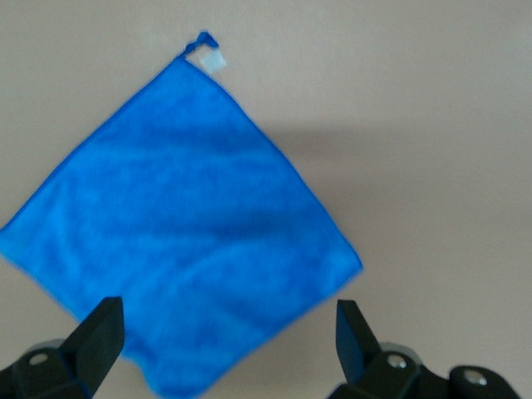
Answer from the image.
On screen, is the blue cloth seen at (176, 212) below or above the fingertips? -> above
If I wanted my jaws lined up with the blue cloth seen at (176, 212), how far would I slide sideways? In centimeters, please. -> left by 7.0 centimeters
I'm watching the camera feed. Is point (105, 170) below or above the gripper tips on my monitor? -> above
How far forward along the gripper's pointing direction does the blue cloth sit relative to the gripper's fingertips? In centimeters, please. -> around 21.3 centimeters
